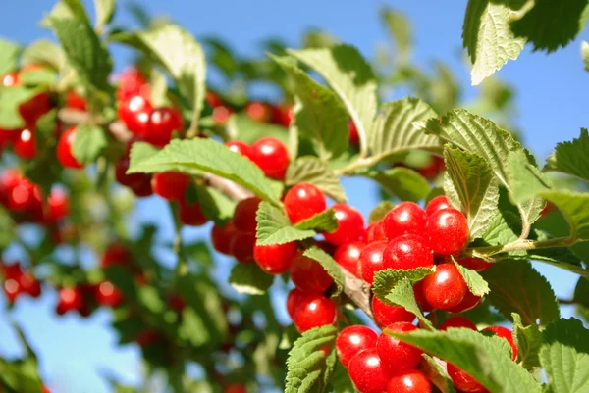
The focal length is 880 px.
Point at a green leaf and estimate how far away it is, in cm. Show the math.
Pixel: (210, 164)
Endpoints: (132, 150), (279, 191)
Size in the image = √((279 - 132)² + (191 - 150)²) = 153 px
Actual size ≈ 4.1 cm
Depth = focal length · actual size / size in the image = 880 · 4.1 / 153 = 23.6 cm
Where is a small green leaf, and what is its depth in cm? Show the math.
Pixel: (521, 291)
Endpoints: (487, 270), (558, 317)
Size in the image = √((558 - 487)² + (317 - 270)²) = 85 px
Actual size ≈ 2.3 cm
Depth = focal length · actual size / size in the image = 880 · 2.3 / 85 = 23.8 cm
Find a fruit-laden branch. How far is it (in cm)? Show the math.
Pixel: (226, 187)
Endpoints: (64, 108), (367, 293)
Size in the image = √((367 - 64)² + (293 - 108)²) = 355 px
Actual size ≈ 11.5 cm
Depth = focal length · actual size / size in the image = 880 · 11.5 / 355 = 28.5 cm
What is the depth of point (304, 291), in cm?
25.1
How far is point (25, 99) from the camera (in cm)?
33.1
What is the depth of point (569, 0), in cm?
22.4
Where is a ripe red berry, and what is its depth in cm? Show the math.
Pixel: (407, 253)
Endpoints: (383, 254), (431, 252)
Size in the image = √((431 - 383)² + (254 - 252)²) = 48 px
Actual size ≈ 1.2 cm
Depth = focal length · actual size / size in the image = 880 · 1.2 / 48 = 22.0 cm
